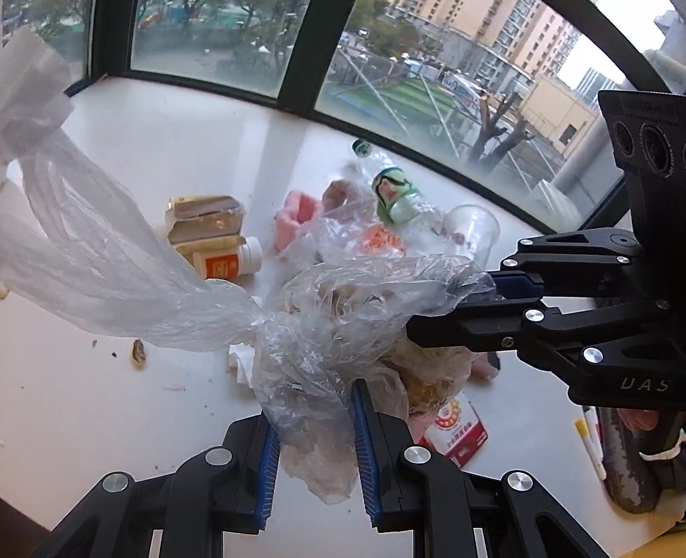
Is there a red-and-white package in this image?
yep
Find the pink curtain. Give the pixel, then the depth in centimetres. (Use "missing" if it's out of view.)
missing
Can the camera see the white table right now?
yep
